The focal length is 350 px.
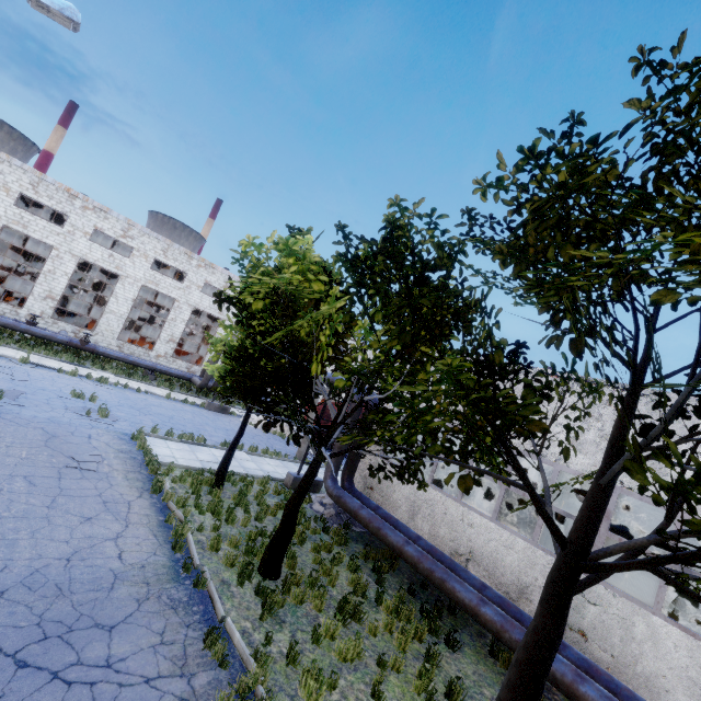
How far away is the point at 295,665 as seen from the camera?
6301 millimetres

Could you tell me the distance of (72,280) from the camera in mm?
42031

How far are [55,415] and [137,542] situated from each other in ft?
28.2

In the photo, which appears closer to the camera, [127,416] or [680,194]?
[680,194]

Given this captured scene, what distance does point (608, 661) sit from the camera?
8.38 meters

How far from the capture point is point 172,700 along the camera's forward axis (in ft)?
16.3

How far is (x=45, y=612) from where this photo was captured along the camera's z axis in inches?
218

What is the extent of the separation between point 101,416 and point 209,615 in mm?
11722

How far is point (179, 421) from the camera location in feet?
63.2

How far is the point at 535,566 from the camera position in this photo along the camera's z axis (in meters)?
10.0

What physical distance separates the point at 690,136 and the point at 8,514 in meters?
12.1

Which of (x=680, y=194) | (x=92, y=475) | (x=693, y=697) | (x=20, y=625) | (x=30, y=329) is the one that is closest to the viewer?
(x=680, y=194)

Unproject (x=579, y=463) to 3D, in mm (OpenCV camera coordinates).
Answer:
(6629, 3275, 10125)

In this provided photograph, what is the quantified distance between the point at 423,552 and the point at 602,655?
4.60 meters

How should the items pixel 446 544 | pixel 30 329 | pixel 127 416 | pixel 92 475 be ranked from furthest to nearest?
1. pixel 30 329
2. pixel 127 416
3. pixel 446 544
4. pixel 92 475

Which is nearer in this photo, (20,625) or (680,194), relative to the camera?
(680,194)

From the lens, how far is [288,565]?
9297 millimetres

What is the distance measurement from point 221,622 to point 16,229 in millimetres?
31030

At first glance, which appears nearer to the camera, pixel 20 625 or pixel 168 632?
pixel 20 625

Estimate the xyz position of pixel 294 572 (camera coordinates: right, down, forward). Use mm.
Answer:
(-1418, 5577, 8812)

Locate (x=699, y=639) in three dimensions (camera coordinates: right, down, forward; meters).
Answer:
(7.53, 6.23, 7.57)

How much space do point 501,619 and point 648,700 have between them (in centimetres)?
331

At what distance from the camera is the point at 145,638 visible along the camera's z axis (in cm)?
576
